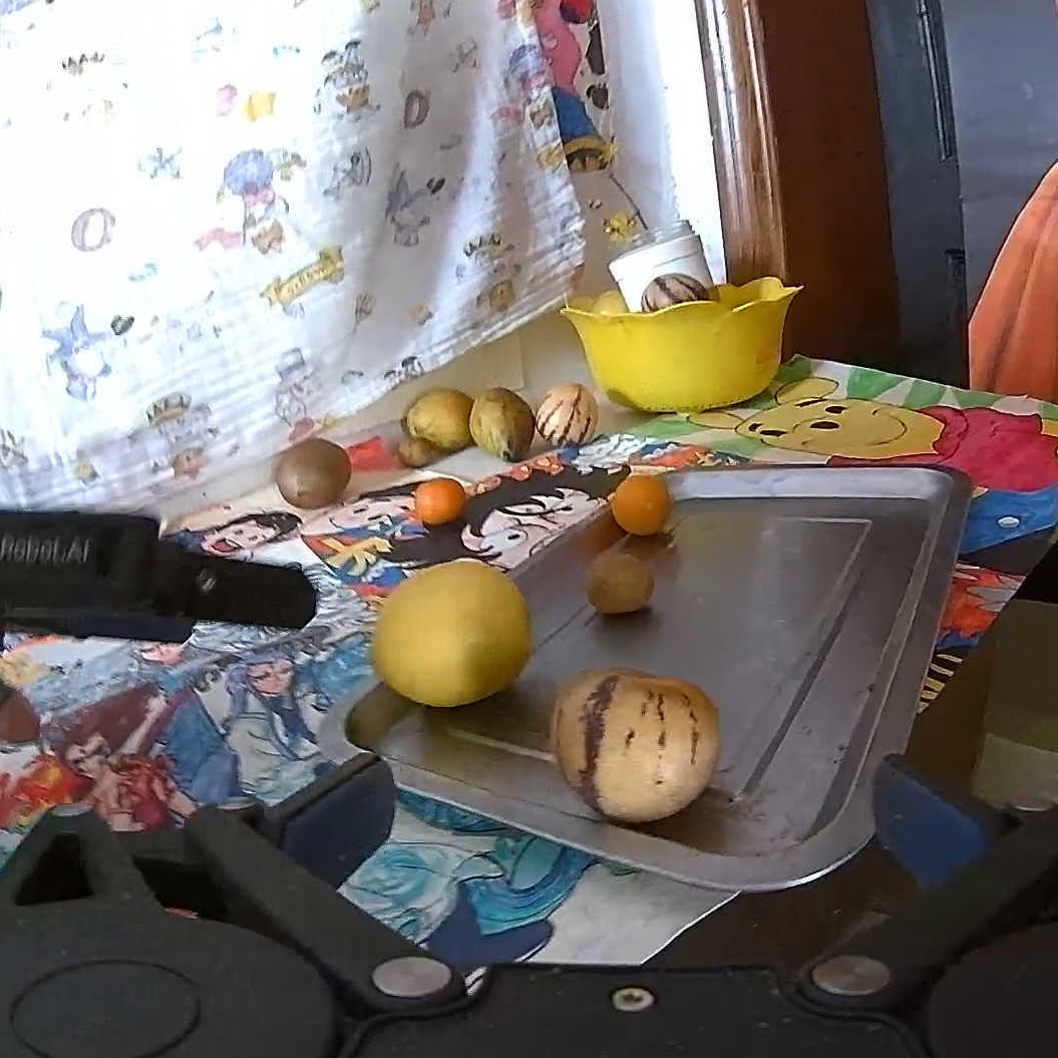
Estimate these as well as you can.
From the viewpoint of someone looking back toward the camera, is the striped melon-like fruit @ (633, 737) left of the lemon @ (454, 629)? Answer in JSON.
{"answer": "yes"}
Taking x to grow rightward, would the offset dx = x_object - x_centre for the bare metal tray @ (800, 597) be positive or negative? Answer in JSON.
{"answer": "positive"}
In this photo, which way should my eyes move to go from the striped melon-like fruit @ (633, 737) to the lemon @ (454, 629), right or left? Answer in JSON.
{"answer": "left"}
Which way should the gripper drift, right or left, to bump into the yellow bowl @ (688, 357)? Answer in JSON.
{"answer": "right"}
